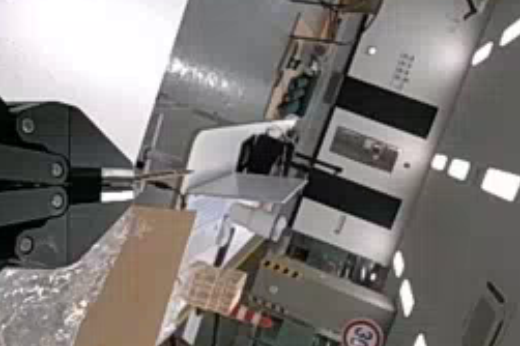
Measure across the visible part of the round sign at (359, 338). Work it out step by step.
Physical span ≈ 43.4 cm
Opposite edges: (342, 338), (382, 338)
Apparent span = 382 - 342 = 40 px
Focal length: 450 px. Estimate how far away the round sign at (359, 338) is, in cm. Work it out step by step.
Distance from the camera = focal length × physical span / apparent span = 450 × 43.4 / 40 = 488.2 cm
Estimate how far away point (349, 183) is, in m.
10.999
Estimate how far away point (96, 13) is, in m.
0.404
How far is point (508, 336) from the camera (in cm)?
368.1
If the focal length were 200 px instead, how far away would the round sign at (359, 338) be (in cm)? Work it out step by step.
Distance from the camera = focal length × physical span / apparent span = 200 × 43.4 / 40 = 217.0 cm
